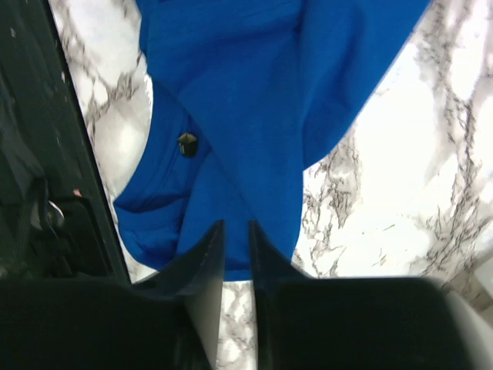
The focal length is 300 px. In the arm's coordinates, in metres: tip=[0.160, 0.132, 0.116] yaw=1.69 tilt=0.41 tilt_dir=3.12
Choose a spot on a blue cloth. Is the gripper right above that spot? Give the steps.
Blue cloth: at (267, 79)
Spot straight below the gripper: (232, 151)
Offset right in the picture ~ 0.022 m
Offset up in the picture ~ 0.062 m
Picture right, in the arm's axes = (cos(yaw), sin(yaw)) = (cos(1.69), sin(1.69)) = (-0.119, 0.993)
Picture up, in the arm's axes = (-sin(yaw), cos(yaw)) = (-0.993, -0.119)
Move = offset right * picture right + offset up * picture up = 0.022 * (-0.119, 0.993) + 0.062 * (-0.993, -0.119) = (-0.064, 0.014) m
New position = tip + move = (0.160, 0.132) + (-0.064, 0.014) = (0.096, 0.146) m
Length of the move = sqrt((-0.064)**2 + 0.014**2) = 0.066 m
Lined up (within 0.02 m)? 0.066 >= 0.02, so no
